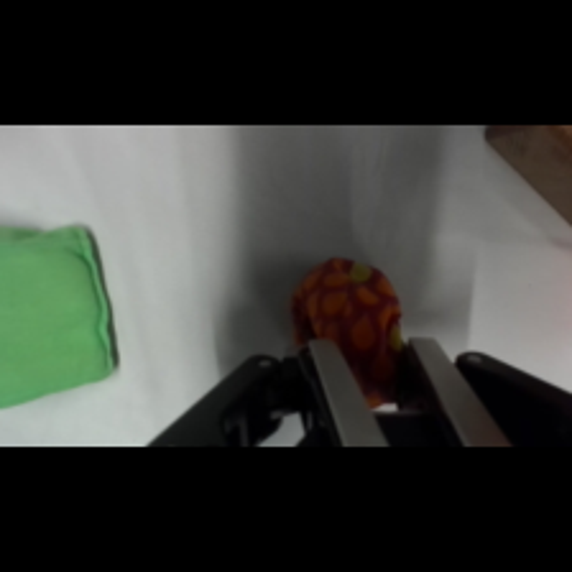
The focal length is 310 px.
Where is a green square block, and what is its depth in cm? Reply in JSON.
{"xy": [49, 315], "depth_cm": 14.9}
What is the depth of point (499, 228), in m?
0.162
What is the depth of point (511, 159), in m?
0.150
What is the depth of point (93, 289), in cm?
16.0
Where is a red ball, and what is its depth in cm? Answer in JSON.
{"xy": [348, 312], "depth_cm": 12.2}
